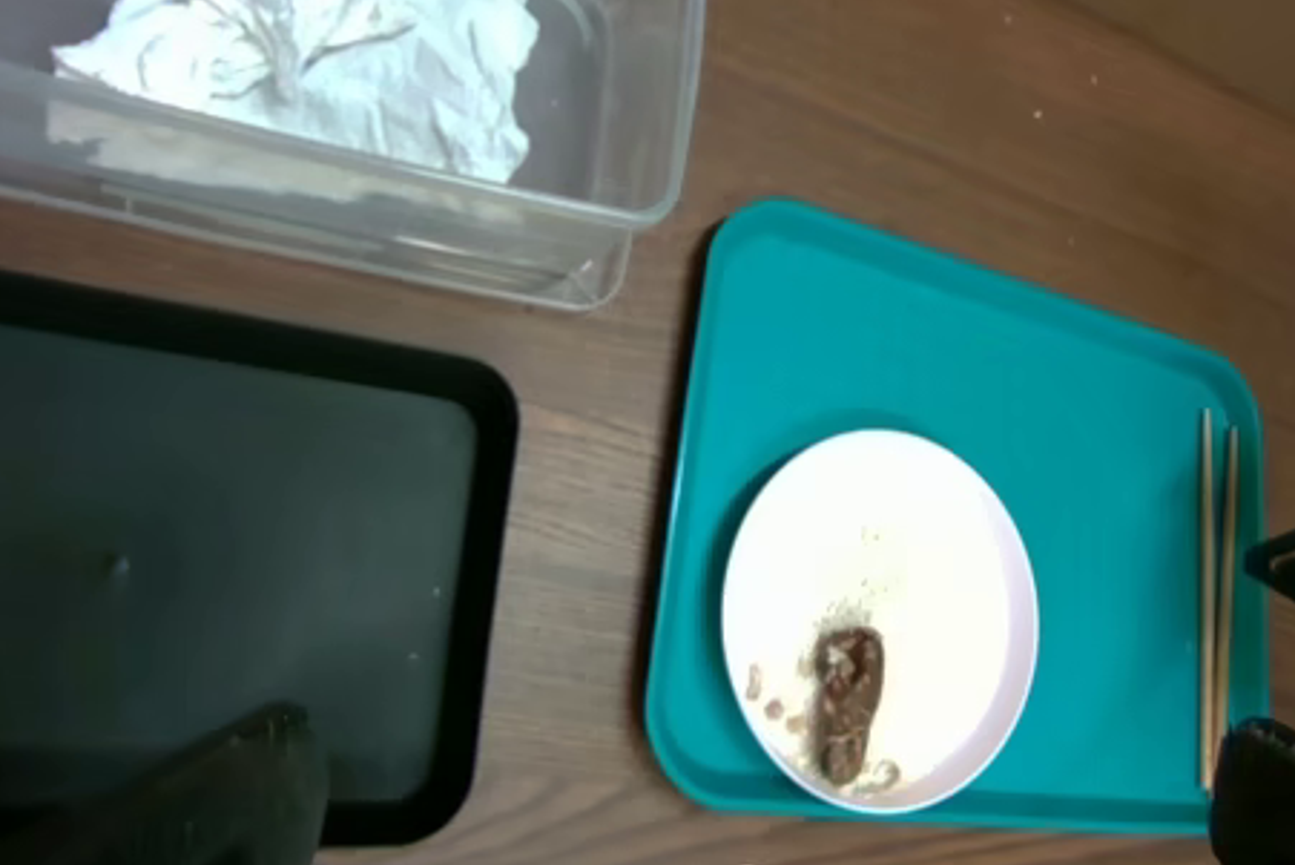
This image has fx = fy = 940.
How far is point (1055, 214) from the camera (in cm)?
60.2
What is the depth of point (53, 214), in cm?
35.4
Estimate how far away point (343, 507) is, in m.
0.380
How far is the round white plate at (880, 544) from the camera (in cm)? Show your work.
Physical size ≈ 18.5 cm
Edge pixels: (878, 432), (878, 811)
Apparent size = 811 − 432 = 379 px
Distance = focal length × physical size / apparent size = 940 × 18.5 / 379 = 45.9 cm
